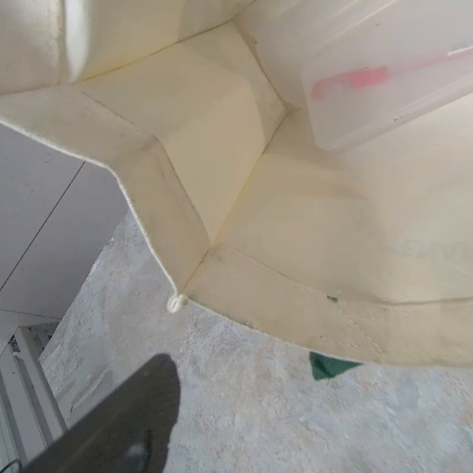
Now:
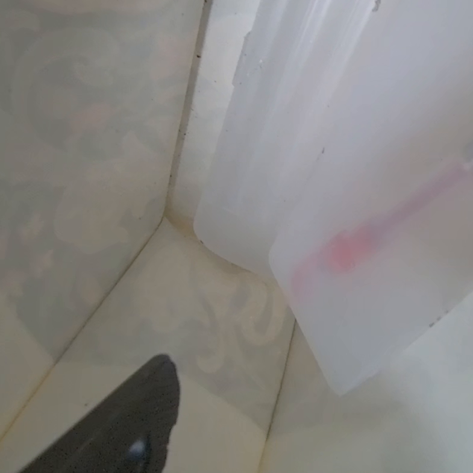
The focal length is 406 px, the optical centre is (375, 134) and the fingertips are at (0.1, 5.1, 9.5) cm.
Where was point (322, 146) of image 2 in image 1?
[378, 22]
